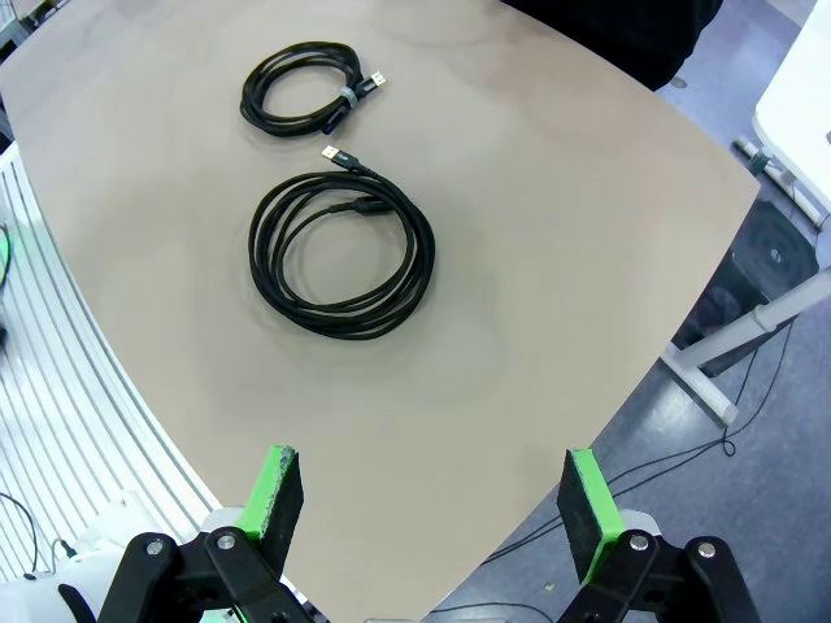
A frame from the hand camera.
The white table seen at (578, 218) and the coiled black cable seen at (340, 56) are 31 cm apart.
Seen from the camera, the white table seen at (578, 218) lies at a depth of 40 cm.
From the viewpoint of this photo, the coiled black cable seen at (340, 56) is 46 cm away.
